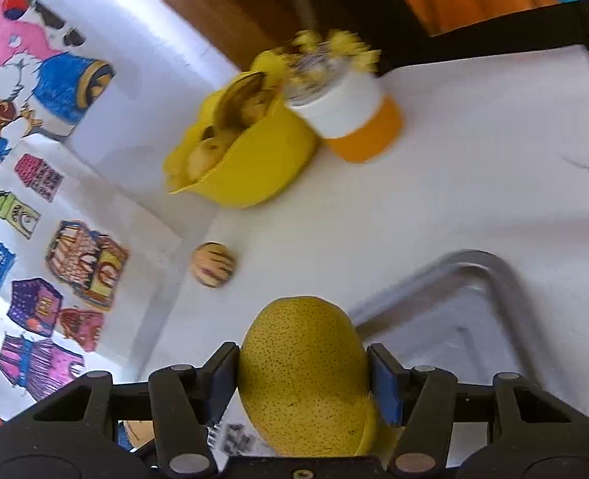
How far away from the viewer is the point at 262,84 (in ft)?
1.416

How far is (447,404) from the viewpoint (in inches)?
2.87

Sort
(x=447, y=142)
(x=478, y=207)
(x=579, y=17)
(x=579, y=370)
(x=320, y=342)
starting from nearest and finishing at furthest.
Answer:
(x=320, y=342) → (x=579, y=370) → (x=478, y=207) → (x=447, y=142) → (x=579, y=17)

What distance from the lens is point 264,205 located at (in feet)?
1.495

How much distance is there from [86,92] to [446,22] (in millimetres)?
557

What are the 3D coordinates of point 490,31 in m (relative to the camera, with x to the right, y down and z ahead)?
(0.322, -0.352, 0.513)

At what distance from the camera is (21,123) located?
352mm

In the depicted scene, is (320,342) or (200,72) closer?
(320,342)

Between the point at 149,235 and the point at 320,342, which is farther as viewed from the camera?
the point at 149,235

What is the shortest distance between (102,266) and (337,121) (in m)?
0.310

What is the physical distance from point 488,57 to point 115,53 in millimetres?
457

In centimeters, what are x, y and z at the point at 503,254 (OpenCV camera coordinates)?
(13.6, 0.9, 22.5)

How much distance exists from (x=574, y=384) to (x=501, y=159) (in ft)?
0.586

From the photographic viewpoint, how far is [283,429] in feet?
0.368

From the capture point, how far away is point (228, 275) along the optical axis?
1.377 feet

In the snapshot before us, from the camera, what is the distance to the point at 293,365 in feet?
0.376

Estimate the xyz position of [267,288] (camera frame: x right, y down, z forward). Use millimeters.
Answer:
(-27, 48, 374)

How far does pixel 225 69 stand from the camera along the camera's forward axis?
0.510 metres

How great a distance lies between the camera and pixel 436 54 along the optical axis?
0.595 m

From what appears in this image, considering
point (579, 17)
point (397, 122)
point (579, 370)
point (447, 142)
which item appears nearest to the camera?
point (579, 370)

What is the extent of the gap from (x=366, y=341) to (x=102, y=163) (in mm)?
372

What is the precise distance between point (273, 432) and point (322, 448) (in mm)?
17

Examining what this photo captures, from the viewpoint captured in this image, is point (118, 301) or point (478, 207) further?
point (118, 301)
